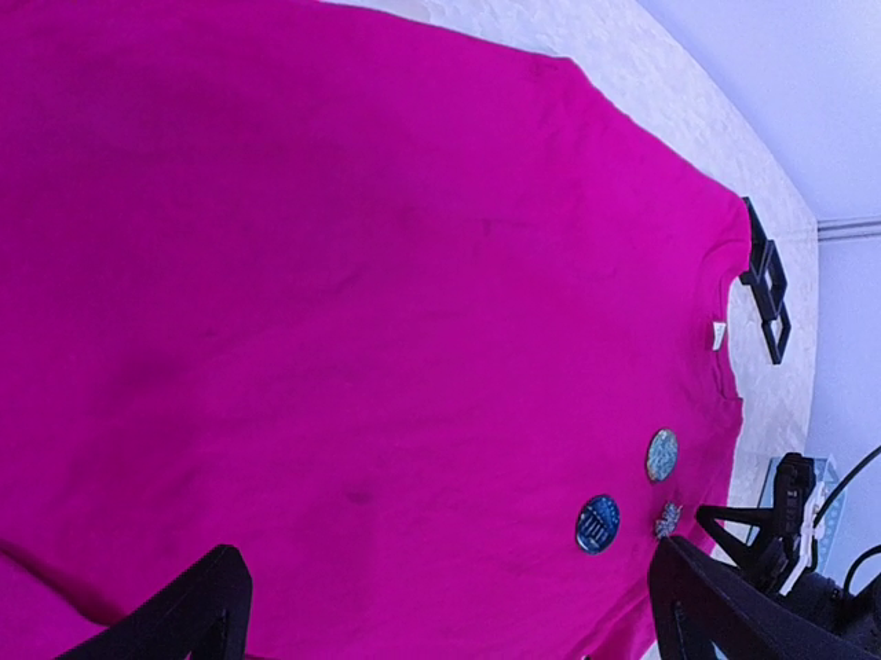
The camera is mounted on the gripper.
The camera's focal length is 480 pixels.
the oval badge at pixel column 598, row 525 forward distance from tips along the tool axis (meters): 0.160
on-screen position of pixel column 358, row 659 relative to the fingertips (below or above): below
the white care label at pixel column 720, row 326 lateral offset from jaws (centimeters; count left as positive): -25.5
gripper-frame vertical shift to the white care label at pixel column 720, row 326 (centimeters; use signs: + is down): 7.5
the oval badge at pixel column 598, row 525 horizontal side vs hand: right
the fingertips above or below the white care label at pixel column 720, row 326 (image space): below
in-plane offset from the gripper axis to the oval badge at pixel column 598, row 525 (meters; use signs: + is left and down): (-0.113, 0.172)
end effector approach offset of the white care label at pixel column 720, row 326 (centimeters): 28.9
